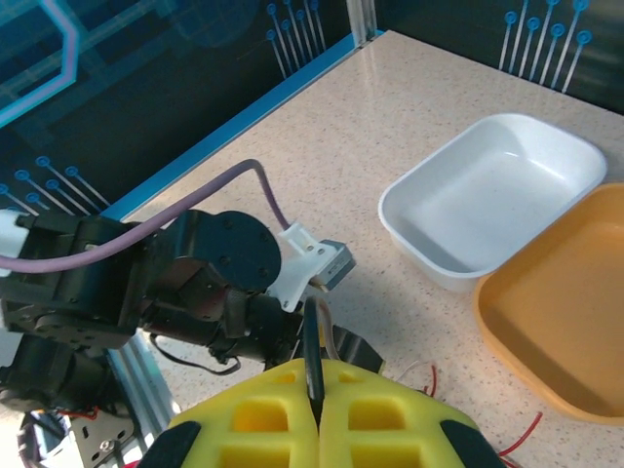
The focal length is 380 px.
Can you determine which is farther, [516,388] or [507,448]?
[516,388]

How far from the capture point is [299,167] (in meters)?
0.63

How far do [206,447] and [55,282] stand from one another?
214 millimetres

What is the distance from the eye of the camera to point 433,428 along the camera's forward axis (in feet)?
0.20

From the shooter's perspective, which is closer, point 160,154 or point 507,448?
point 507,448

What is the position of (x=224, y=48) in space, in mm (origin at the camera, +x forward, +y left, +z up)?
(677, 158, 339)

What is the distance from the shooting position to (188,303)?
24.5cm

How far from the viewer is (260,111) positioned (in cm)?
75.3

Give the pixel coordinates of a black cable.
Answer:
[311, 341]

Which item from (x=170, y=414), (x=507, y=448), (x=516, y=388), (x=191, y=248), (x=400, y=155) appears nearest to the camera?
(x=191, y=248)

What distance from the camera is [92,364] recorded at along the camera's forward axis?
1.501ft

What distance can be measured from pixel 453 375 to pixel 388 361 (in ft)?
0.23

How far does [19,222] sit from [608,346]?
20.22 inches

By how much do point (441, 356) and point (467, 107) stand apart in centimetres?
40.4

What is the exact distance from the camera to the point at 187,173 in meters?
0.69

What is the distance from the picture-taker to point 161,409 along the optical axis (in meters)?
0.46

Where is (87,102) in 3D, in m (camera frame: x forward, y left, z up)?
(0.589, 0.353, 0.211)

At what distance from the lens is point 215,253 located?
0.738 ft
